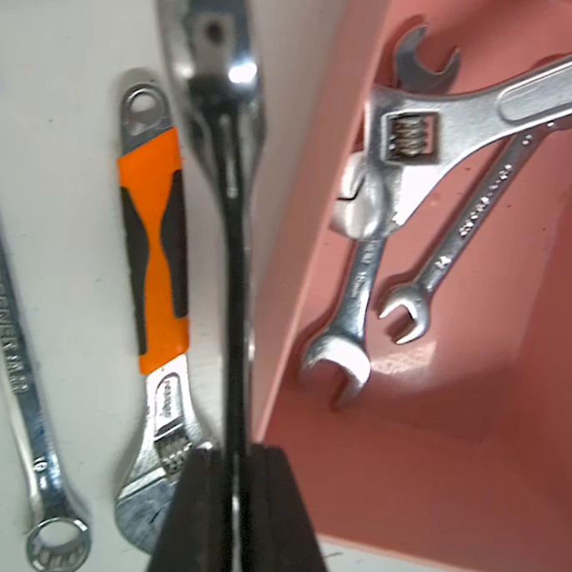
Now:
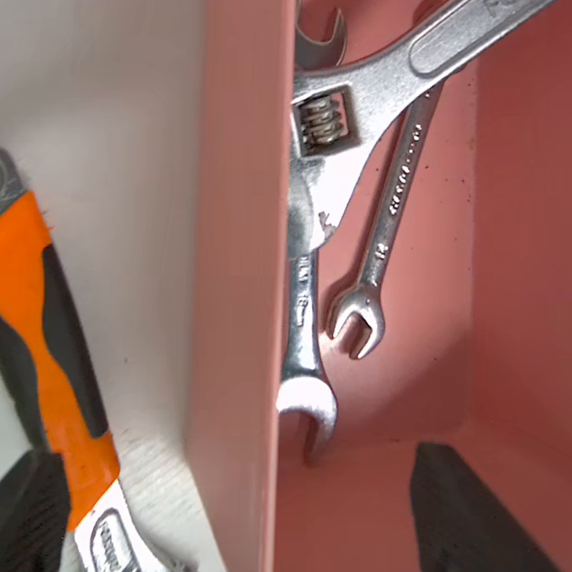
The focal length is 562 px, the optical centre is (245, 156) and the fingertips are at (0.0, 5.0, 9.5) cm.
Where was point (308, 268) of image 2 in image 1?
[373, 254]
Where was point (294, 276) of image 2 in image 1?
[358, 256]
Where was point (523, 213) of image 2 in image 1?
out of view
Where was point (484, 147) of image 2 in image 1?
[571, 204]
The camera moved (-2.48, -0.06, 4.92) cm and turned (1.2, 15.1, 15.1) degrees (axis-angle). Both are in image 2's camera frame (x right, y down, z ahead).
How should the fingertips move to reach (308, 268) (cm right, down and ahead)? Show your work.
Same point in image 1: (373, 254)
Lens distortion: small
With the camera's turn undone = (373, 254) rotated by (-1.2, -15.1, -15.1) degrees = (247, 246)
Parallax in x = 247 - 308 = -61 px
Pixels from centre = 247 - 245 = 2 px
Depth = (focal length × move right - pixels from centre × move ahead) / parallax = (562 × (-2.48) - 2 × 4.92) / (-61) = (-1393.76 - 9.84) / (-61) = -1403.6 / (-61) = 23.0 cm
Right of the camera ≈ 2.6 cm
Down from the camera ≈ 4.3 cm
Offset = (right, down, depth) - fingertips = (2.6, 4.3, 23.0) - (0.0, 5.0, 9.5) = (2.6, -0.7, 13.5) cm
If I closed now, would that point be between the fingertips? no
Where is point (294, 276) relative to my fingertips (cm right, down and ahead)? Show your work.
Same point in image 1: (358, 256)
Lens distortion: small
With the camera's turn undone = (358, 256) rotated by (-1.2, -15.1, -15.1) degrees = (233, 253)
Parallax in x = 233 - 294 = -61 px
Pixels from centre = 233 - 245 = -12 px
Depth = (focal length × move right - pixels from centre × move ahead) / parallax = (562 × (-2.48) - (-12) × 4.92) / (-61) = (-1393.76 - (-59.04)) / (-61) = -1334.72 / (-61) = 21.9 cm
Right of the camera ≈ 1.9 cm
Down from the camera ≈ 4.4 cm
Offset = (right, down, depth) - fingertips = (1.9, 4.4, 21.9) - (0.0, 5.0, 9.5) = (1.9, -0.6, 12.4) cm
If I closed now, would that point be between the fingertips? no
